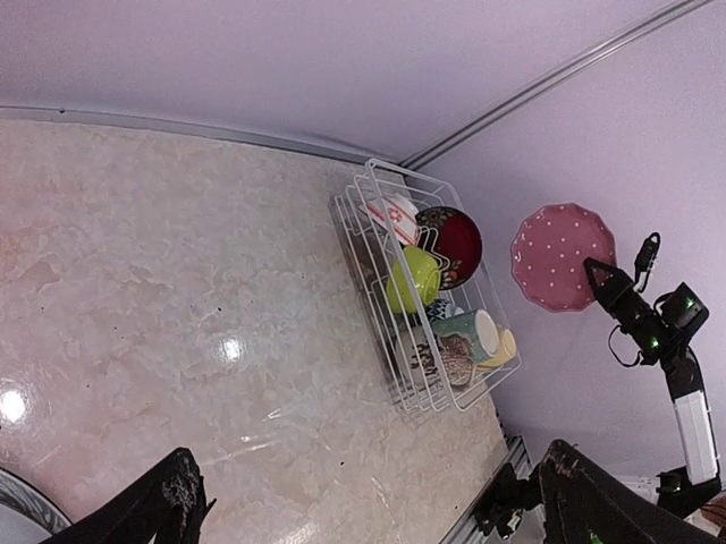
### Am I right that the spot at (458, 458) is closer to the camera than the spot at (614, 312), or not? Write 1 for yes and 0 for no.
0

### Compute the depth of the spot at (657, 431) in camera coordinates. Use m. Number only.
0.672

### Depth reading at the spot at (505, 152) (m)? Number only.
0.861

